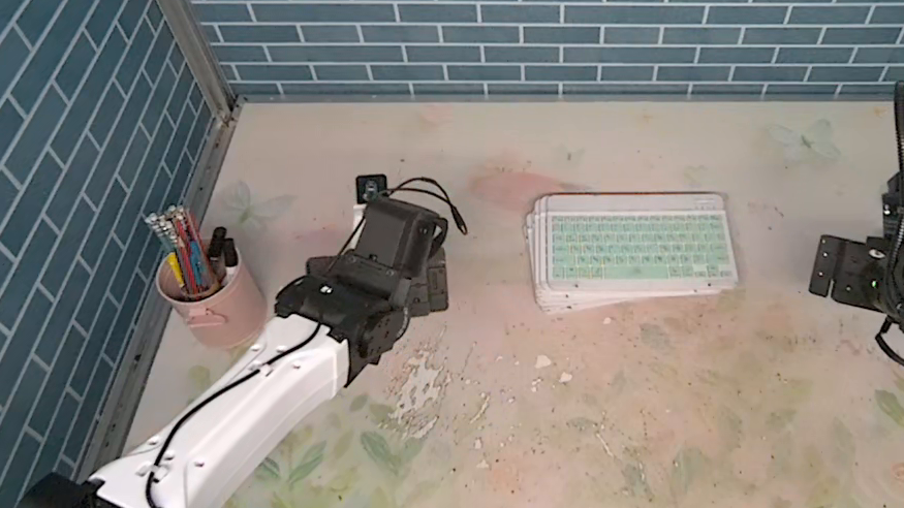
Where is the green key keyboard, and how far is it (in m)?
(593, 243), 1.023 m
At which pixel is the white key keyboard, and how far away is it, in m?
(551, 302), 0.986 m
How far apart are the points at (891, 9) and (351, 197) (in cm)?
85.3
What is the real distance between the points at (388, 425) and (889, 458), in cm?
58.3
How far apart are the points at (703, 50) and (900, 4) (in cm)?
29.4
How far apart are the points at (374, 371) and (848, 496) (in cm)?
56.9
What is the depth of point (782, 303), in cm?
100.4
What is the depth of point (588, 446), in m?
0.881
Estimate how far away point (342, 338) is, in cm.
57.0
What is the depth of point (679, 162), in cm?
117.4
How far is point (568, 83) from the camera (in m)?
1.261
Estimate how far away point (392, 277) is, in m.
0.644
